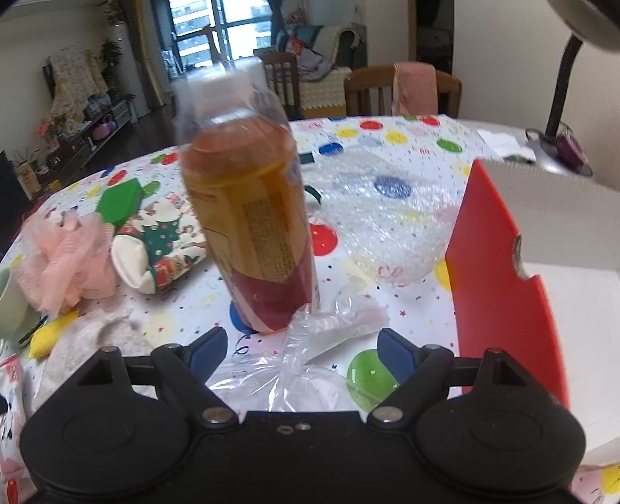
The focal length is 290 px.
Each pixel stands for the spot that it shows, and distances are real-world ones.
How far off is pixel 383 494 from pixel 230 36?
4924 millimetres

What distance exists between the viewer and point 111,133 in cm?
277.3

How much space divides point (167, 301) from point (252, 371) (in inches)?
4.40

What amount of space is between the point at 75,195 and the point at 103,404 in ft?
2.00

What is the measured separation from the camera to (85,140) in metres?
2.32

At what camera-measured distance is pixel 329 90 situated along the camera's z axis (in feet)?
5.03

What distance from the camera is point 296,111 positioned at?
1.42m

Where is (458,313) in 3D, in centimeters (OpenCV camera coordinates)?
(12.0, 3.9, 20.1)

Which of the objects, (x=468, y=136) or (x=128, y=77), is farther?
(x=128, y=77)

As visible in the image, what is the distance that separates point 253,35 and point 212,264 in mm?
4698

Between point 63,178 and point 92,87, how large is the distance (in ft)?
5.13

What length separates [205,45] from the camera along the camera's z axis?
333.9 centimetres

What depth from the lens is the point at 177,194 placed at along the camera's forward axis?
31.9 cm

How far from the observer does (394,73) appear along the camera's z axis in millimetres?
774

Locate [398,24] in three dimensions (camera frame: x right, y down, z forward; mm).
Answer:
(603, -1546, 1313)

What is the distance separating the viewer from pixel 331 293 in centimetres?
23.6

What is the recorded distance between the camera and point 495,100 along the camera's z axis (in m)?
0.63

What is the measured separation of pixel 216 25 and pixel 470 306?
4.90 metres

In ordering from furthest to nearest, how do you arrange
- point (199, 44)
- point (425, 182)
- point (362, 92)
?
point (199, 44) > point (362, 92) > point (425, 182)

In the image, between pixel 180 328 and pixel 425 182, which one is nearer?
pixel 180 328

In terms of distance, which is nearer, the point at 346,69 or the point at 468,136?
the point at 468,136

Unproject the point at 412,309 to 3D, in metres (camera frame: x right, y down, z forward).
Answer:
(0.085, 0.037, 0.217)

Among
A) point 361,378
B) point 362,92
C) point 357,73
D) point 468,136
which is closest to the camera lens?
point 361,378
